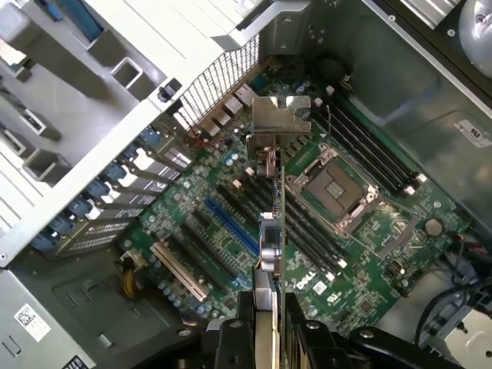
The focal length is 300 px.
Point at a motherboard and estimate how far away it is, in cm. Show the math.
Position in the image: (370, 223)
Endpoints: (192, 134), (377, 320)
Size in the image = √((377 - 192)² + (320 - 134)²) = 262 px
Physical size ≈ 30.2 cm
Distance from the camera = focal length × physical size / size in the image = 300 × 30.2 / 262 = 34.6 cm
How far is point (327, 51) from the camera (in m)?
0.322
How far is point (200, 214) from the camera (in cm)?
35.8
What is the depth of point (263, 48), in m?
0.308
